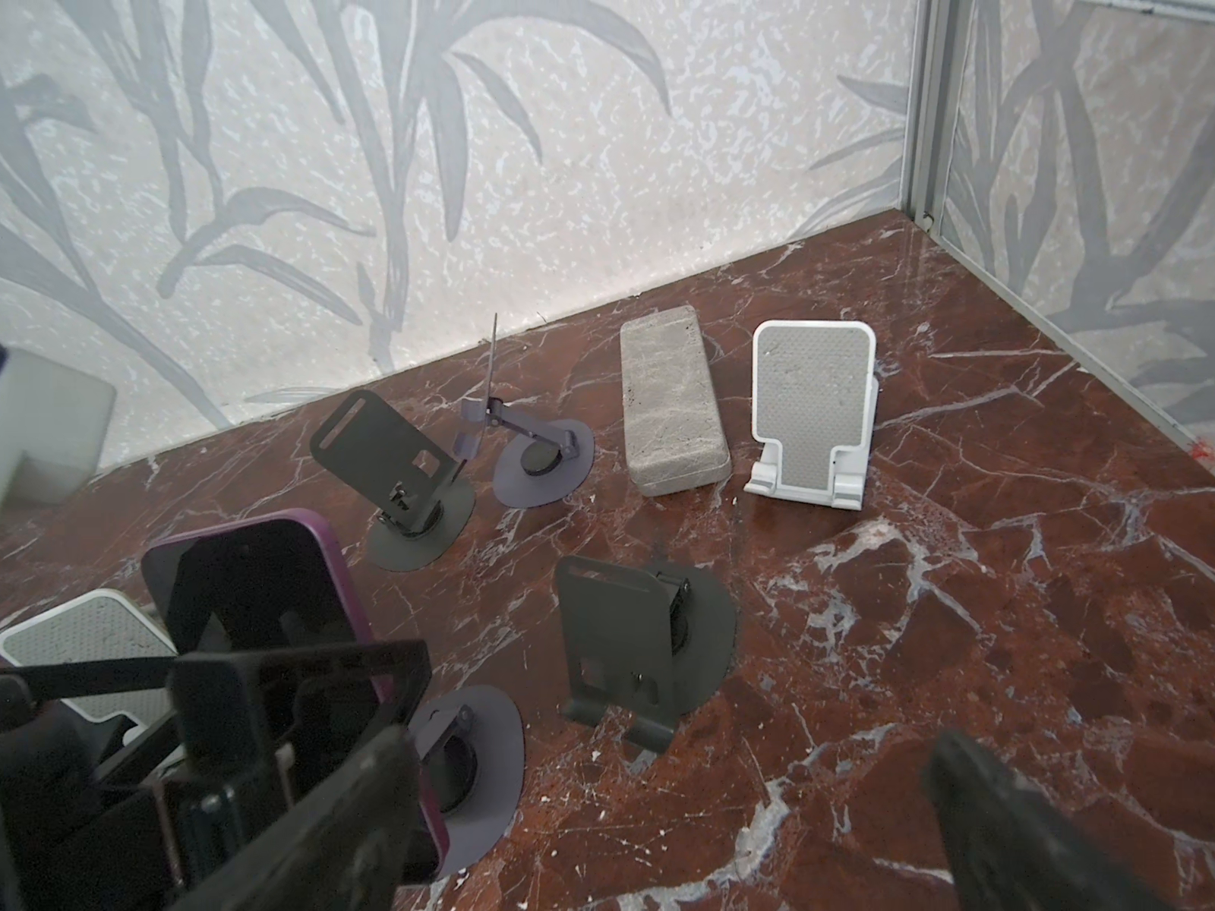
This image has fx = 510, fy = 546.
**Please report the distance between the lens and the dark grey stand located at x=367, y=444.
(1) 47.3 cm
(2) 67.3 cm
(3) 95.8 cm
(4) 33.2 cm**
(4) 33.2 cm

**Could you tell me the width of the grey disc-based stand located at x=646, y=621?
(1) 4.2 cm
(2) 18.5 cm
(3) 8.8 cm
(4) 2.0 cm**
(3) 8.8 cm

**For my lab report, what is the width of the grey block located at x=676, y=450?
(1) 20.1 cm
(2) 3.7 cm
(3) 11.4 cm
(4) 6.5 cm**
(4) 6.5 cm

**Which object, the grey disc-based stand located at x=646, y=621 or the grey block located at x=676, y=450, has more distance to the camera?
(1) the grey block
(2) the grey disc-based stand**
(1) the grey block

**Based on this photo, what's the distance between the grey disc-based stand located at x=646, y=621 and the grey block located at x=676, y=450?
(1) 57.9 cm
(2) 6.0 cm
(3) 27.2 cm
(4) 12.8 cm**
(4) 12.8 cm

